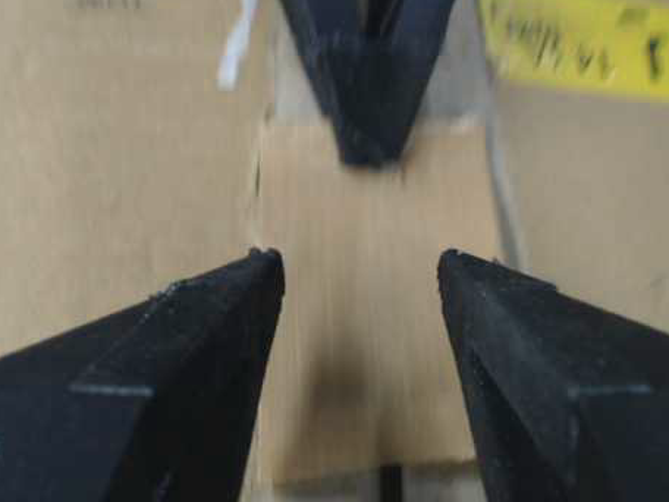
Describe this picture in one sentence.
A blurry close-up shows dark gripper fingers around a light brown, roughly rectangular piece, with tan surfaces behind it and a yellow strip with dark markings at the top right.

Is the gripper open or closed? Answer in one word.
Open

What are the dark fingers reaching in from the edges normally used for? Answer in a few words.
Gripping and holding objects

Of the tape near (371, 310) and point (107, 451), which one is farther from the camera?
The tape near (371, 310).

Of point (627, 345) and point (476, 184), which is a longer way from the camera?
Point (476, 184).

